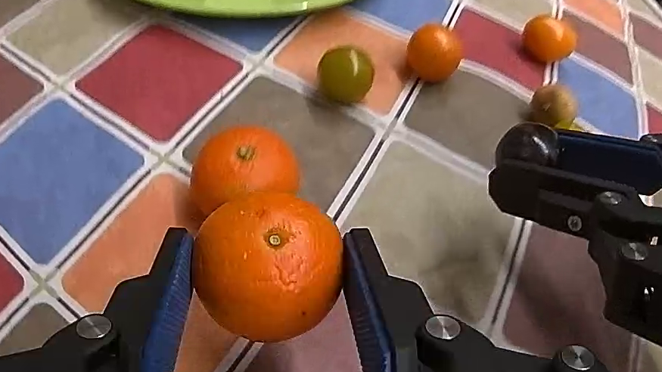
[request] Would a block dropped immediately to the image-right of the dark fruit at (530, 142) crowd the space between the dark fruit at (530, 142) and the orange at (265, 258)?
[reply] no
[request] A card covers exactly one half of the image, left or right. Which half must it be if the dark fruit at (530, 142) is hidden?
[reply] right
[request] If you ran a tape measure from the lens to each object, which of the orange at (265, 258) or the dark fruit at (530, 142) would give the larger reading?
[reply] the dark fruit
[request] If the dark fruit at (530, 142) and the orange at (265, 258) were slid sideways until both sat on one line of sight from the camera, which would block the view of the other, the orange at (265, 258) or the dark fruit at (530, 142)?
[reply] the orange
